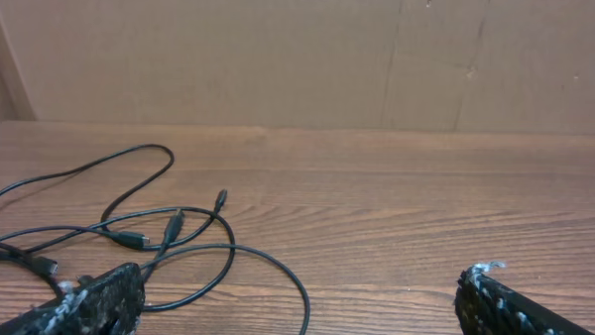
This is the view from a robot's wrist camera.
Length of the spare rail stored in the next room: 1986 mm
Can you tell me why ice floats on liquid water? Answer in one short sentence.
Ice floats because it is less dense than liquid water.
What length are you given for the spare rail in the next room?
1986 mm
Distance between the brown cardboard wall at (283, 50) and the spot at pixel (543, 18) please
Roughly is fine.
44 cm.
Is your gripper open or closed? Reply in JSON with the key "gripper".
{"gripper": "open"}
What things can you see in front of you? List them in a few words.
Black cables with connectors, a wooden surface, a brown panel, gripper fingertips
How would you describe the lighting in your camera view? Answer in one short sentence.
The lighting is soft and fairly even, without harsh shadows.
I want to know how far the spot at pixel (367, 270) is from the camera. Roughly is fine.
32 cm.
